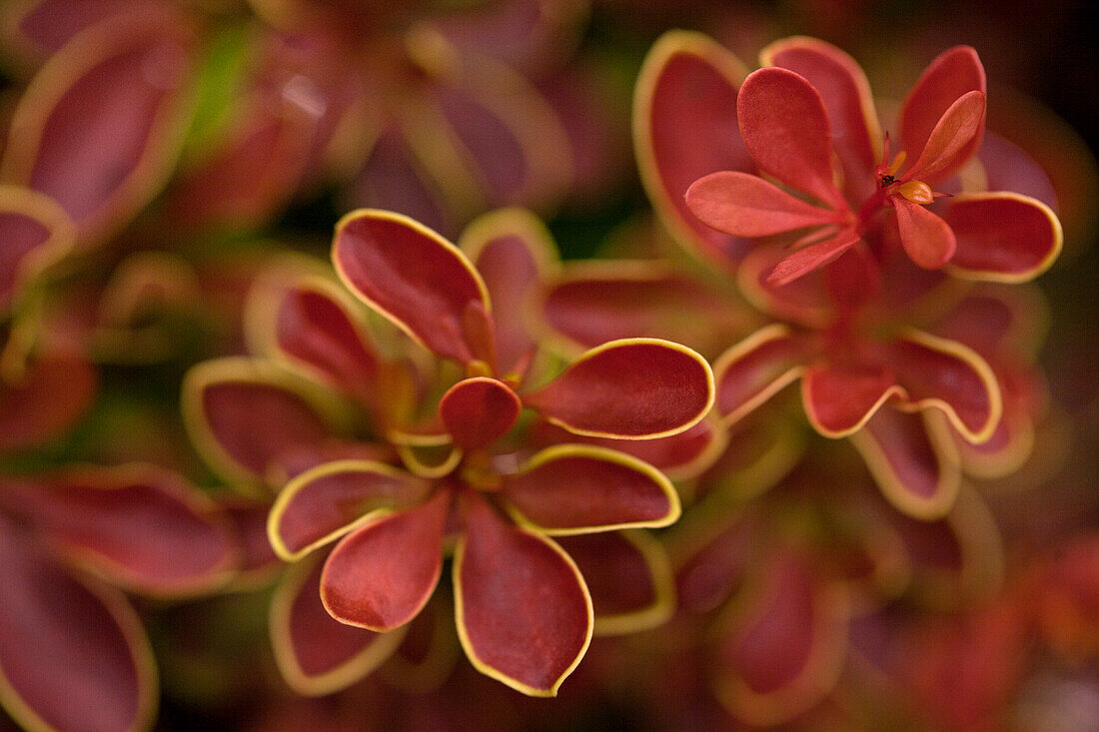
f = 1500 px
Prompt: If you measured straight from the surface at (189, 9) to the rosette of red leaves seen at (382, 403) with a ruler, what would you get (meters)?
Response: 0.06 m

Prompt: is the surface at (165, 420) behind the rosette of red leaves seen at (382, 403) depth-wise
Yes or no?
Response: yes

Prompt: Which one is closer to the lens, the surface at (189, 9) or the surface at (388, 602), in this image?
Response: the surface at (388, 602)

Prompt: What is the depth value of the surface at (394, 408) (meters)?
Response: 0.13 m

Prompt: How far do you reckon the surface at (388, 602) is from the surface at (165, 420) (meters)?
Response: 0.06 m

